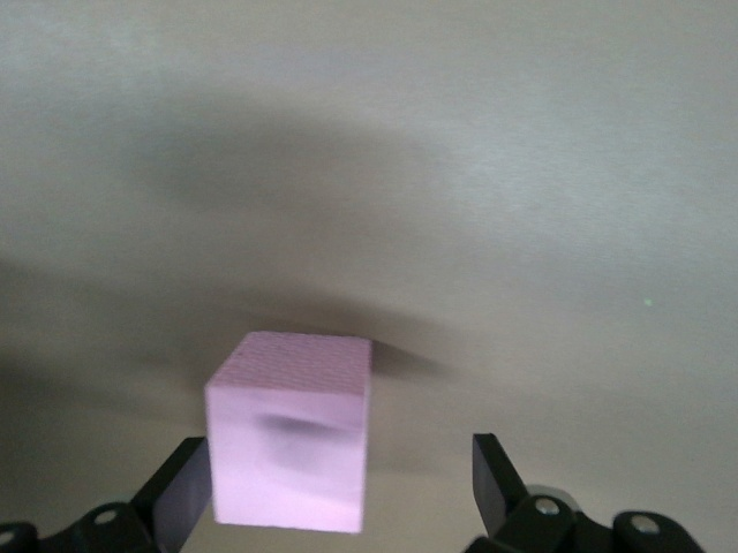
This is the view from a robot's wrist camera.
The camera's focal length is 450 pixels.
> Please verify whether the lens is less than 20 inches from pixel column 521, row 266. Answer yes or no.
Yes
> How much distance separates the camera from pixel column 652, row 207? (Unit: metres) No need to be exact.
Approximately 0.20 metres.
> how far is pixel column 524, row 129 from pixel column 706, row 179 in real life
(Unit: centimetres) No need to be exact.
approx 9 centimetres
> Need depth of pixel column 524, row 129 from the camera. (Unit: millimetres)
It's about 194 millimetres away.
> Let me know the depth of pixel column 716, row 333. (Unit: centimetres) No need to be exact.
The depth is 22 centimetres.
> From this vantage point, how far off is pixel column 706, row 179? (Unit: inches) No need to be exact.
I'd estimate 8 inches.
